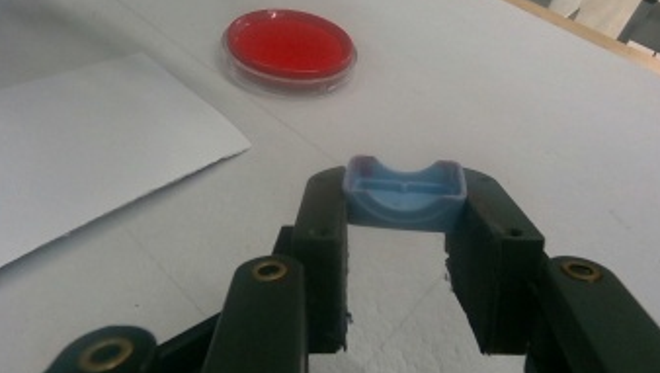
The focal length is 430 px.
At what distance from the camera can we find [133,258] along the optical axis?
15.9 cm

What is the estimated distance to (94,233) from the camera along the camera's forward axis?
0.16 m

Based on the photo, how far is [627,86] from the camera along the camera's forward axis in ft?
1.01

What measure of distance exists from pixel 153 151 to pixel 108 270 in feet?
0.20

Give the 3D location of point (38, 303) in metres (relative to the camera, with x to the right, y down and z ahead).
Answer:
(-0.094, 0.038, 0.144)

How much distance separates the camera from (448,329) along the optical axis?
15.4cm

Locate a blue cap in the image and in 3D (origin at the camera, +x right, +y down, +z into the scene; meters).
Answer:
[403, 192], at (0.014, 0.001, 0.080)

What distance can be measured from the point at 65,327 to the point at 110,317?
0.01 metres

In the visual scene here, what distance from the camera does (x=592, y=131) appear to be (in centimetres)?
25.8

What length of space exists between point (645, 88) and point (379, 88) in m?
0.22

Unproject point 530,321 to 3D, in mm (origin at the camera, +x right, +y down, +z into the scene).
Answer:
(31, 21, 65)

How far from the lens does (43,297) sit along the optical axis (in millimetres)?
145

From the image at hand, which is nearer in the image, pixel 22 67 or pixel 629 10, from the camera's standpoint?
pixel 22 67

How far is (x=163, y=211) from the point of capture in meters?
0.17

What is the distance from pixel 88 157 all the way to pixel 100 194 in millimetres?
24

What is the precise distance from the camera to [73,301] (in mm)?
145

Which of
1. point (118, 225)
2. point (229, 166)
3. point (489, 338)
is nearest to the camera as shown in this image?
point (489, 338)

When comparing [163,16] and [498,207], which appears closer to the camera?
[498,207]
